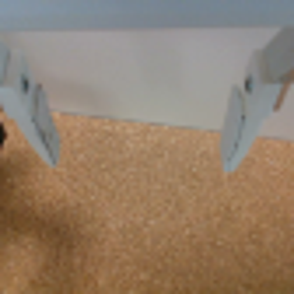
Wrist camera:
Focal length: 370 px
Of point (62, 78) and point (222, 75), point (222, 75) is higher.
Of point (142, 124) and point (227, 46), point (227, 46) is higher.
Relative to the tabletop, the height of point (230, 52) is 10.8 cm.
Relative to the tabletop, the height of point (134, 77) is 6.2 cm.
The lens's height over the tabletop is 33.6 cm.
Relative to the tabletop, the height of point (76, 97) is 2.3 cm.
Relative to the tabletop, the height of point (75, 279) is 0.0 cm.
